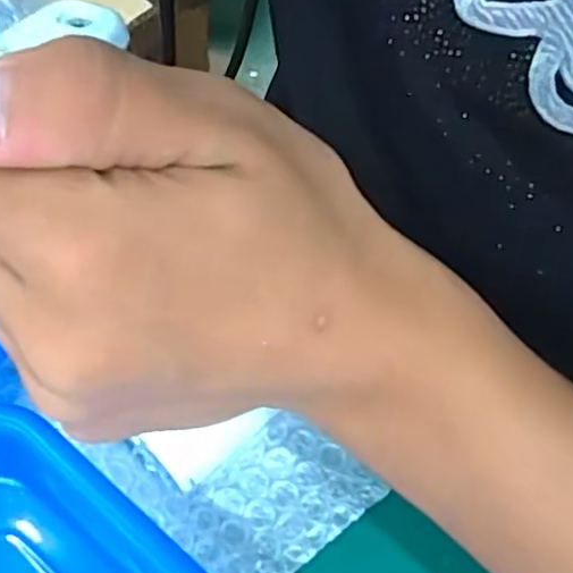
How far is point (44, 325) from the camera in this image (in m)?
0.119

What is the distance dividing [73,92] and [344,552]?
18.0cm

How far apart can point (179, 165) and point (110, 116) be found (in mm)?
18

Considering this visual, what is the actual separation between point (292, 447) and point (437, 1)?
15.0 cm

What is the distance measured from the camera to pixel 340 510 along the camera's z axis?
0.231m

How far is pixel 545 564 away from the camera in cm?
16.2

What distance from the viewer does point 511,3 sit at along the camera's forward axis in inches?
6.88

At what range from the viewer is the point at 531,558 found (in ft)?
0.535

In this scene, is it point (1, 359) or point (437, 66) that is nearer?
point (437, 66)

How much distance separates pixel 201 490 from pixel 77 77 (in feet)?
0.539

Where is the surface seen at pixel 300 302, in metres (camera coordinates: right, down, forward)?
(0.002, 0.004, 0.144)

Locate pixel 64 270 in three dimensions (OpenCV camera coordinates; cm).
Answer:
(-3.9, -0.3, 11.3)

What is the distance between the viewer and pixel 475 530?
0.170 meters

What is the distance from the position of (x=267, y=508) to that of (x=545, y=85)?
0.509 feet

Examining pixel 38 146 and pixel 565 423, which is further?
pixel 565 423

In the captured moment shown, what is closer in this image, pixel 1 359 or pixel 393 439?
pixel 393 439

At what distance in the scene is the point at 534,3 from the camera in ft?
0.554

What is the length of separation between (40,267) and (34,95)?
29 mm

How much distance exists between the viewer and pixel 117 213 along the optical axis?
0.114 metres

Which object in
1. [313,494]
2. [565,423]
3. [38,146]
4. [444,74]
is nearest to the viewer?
[38,146]

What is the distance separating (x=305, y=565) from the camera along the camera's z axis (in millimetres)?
223

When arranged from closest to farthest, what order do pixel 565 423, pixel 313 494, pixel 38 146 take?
pixel 38 146, pixel 565 423, pixel 313 494

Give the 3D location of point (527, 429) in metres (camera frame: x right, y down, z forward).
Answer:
(0.054, 0.033, 0.159)
